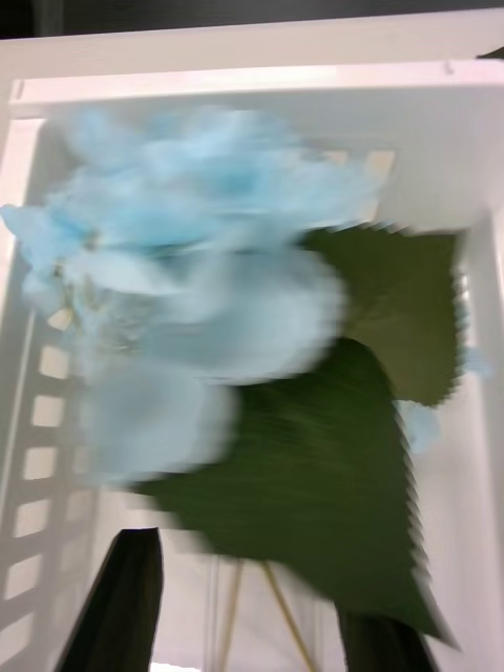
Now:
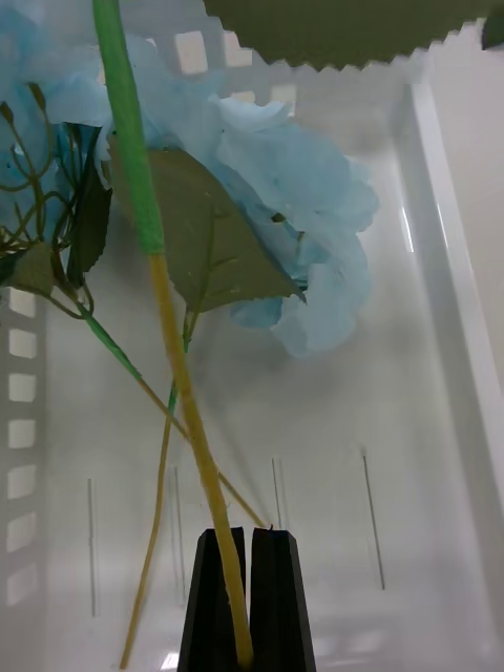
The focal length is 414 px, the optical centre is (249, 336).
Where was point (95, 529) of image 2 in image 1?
hidden
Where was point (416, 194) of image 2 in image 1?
[483, 319]
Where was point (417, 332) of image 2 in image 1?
[469, 456]
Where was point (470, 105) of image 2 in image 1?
out of view
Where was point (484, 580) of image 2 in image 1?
out of view
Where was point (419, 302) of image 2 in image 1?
[474, 426]
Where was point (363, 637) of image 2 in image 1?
out of view
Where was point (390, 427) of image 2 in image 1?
[432, 549]
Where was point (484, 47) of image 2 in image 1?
out of view
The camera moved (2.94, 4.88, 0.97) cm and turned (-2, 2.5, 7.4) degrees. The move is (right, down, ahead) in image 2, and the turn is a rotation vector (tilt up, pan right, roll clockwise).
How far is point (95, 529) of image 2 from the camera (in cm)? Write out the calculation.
In image 1: hidden, so can't triangulate
Depth ≈ 23.1 cm
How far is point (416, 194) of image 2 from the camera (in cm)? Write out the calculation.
In image 1: (483, 319)
Lens distortion: small
Without the rotation = (483, 319) rotated by (2, -2.5, -7.4) degrees = (456, 277)
Shift in y = 277 - 194 = 83 px
Pixels from centre = 277 - 336 = -59 px
Depth = (focal length * move down - pixels from centre * move ahead) / shift = (414 * 4.88 - (-59) * 0.97) / 83 = (2020.32 - (-57.23)) / 83 = 2077.55 / 83 = 25.0 cm
